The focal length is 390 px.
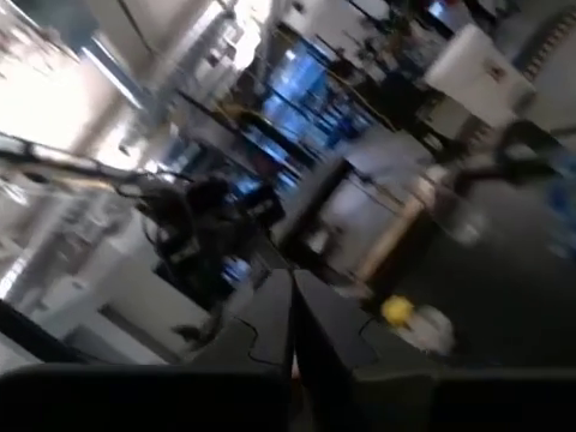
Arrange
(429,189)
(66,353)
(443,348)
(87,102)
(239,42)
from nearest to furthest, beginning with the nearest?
1. (443,348)
2. (66,353)
3. (429,189)
4. (87,102)
5. (239,42)

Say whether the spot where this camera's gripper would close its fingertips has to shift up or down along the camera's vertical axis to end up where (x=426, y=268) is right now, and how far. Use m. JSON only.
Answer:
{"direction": "down", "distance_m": 0.070}

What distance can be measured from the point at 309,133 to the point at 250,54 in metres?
1.45

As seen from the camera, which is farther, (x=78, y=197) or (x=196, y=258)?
(x=78, y=197)

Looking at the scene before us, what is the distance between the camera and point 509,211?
59.2 centimetres

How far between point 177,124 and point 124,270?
2482mm

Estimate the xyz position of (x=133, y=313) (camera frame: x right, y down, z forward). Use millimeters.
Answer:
(-2463, 1561, 5987)

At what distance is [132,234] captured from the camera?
6.06 meters

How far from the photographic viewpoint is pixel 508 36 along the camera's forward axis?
4.03 m

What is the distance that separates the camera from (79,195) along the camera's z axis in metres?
4.63

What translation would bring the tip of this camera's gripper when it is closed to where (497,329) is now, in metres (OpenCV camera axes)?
(0.235, 0.110, 0.348)

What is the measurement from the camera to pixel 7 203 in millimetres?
3714

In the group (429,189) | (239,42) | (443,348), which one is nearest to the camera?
(443,348)

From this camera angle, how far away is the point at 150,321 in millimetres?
6035

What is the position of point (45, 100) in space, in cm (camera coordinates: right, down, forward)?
(-205.8, -98.1, 310.8)

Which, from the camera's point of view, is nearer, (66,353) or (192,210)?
(192,210)

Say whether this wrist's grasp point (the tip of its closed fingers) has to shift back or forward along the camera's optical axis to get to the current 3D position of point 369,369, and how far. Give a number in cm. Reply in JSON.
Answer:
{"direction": "back", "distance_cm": 5.2}

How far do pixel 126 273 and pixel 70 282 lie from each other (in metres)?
0.86

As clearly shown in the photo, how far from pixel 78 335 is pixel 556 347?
21.726 feet

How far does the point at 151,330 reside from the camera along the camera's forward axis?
6.03m

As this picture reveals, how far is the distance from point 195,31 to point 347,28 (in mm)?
2343

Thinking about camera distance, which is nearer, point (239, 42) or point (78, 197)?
point (78, 197)

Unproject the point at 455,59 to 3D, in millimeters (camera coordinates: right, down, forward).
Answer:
(1105, -1040, 2665)

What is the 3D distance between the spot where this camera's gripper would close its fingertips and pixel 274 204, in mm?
486

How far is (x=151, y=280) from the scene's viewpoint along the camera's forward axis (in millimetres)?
6082

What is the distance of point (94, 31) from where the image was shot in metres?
2.66

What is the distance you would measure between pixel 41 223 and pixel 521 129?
196.00 inches
